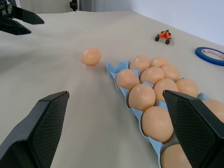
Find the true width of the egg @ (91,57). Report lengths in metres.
Maybe 0.044 metres.

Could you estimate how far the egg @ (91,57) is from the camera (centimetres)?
31.5 centimetres from the camera.

